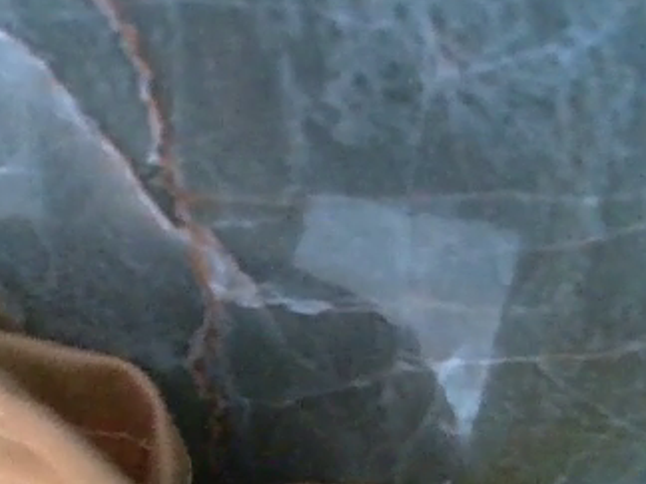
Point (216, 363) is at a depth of eight centimetres.
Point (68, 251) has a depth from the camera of seven centimetres.
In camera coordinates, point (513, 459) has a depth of eight centimetres.
